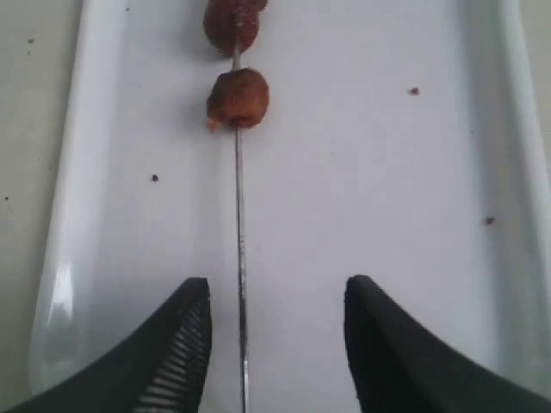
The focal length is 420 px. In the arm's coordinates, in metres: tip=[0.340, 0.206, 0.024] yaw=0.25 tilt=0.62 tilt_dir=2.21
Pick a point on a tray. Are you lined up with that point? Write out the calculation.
Tray: at (375, 180)
Spot straight below the gripper: (305, 302)
Gap right in the picture ≈ 0.027 m
Gap up in the picture ≈ 0.047 m
Picture right, in the arm's axes = (cos(yaw), sin(yaw)) = (cos(0.25), sin(0.25)) = (0.969, 0.247)
Picture up, in the arm's axes = (-sin(yaw), cos(yaw)) = (-0.247, 0.969)
Move = gap right × picture right + gap up × picture up = 0.027 × (0.969, 0.247) + 0.047 × (-0.247, 0.969) = (0.015, 0.052) m
New position = tip + move = (0.340, 0.206) + (0.015, 0.052) = (0.355, 0.258) m
Length of the move = √(0.015² + 0.052²) = 0.054 m
Lined up (within 0.02 m)? 0.054 ≥ 0.02, so no
